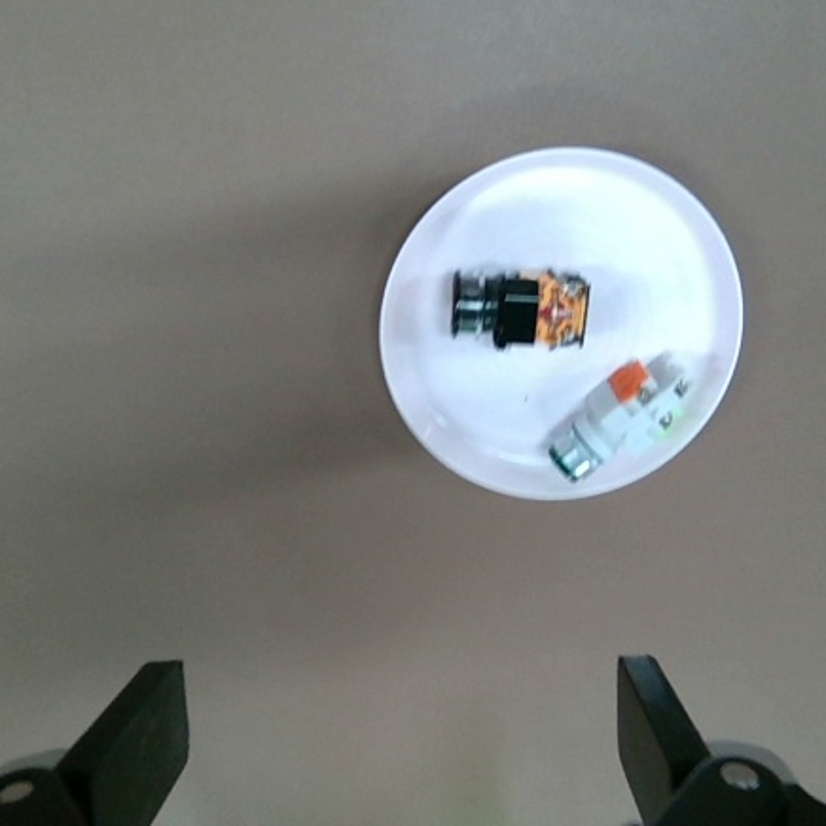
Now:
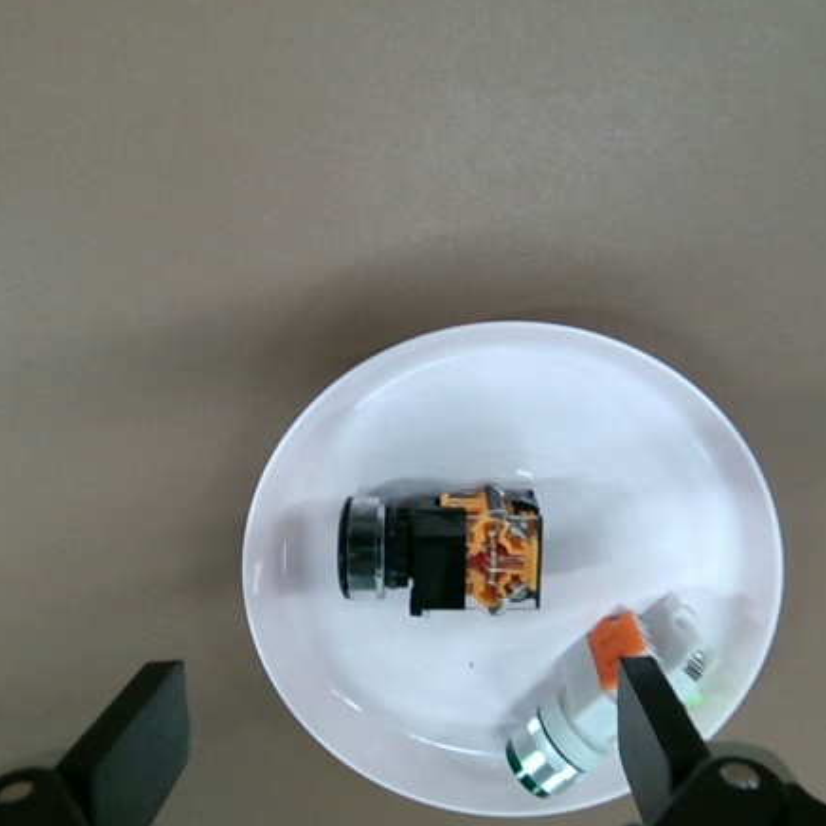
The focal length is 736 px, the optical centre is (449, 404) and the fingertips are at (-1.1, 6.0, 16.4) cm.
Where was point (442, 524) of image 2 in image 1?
[522, 292]
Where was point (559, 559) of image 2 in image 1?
[594, 324]
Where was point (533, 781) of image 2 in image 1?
[568, 468]
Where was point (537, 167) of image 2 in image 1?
[601, 40]
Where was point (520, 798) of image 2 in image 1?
[557, 486]
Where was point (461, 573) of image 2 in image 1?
[533, 321]
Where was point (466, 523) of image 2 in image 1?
[539, 288]
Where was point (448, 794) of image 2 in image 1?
[507, 484]
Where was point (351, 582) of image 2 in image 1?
[460, 325]
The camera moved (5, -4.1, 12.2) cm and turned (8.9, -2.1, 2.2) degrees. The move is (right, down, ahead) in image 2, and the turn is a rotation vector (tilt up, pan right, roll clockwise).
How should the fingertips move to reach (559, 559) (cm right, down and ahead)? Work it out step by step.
Same point in image 1: (594, 324)
Lens distortion: small
Without the rotation = (594, 324) rotated by (-8.9, 2.1, -2.2) degrees = (620, 432)
Parallax in y = 432 − 559 = -127 px
Pixels from centre = 432 − 404 = 28 px
Depth = (focal length × move down − pixels from centre × move ahead) ÷ parallax = (736 × (-4.1) − 28 × 12.2) ÷ (-127) = (-3017.6 − 341.6) ÷ (-127) = -3359.2 ÷ (-127) = 26.5 cm
Right of the camera = (x − centre x) × depth ÷ focal length = (559 − 449) × 26.5 ÷ 736 = 4.0 cm
Down from the camera = (y − centre y) × depth ÷ focal length = (559 − 404) × 26.5 ÷ 736 = 5.6 cm
Offset = (right, down, depth) − fingertips = (4.0, 5.6, 26.5) − (-1.1, 6.0, 16.4) = (5.1, -0.4, 10.1) cm
Is that point where the fingertips would close? no
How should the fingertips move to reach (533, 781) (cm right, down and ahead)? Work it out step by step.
Same point in image 1: (568, 468)
Lens distortion: small
Without the rotation = (568, 468) rotated by (-8.9, 2.1, -2.2) degrees = (604, 581)
Parallax in y = 581 − 781 = -200 px
Pixels from centre = 581 − 404 = 177 px
Depth = (focal length × move down − pixels from centre × move ahead) ÷ parallax = (736 × (-4.1) − 177 × 12.2) ÷ (-200) = (-3017.6 − 2159.4) ÷ (-200) = -5177 ÷ (-200) = 25.9 cm
Right of the camera = (x − centre x) × depth ÷ focal length = (533 − 449) × 25.9 ÷ 736 = 3.0 cm
Down from the camera = (y − centre y) × depth ÷ focal length = (781 − 404) × 25.9 ÷ 736 = 13.3 cm
Offset = (right, down, depth) − fingertips = (3.0, 13.3, 25.9) − (-1.1, 6.0, 16.4) = (4.1, 7.3, 9.5) cm
Is that point where the fingertips would close? no
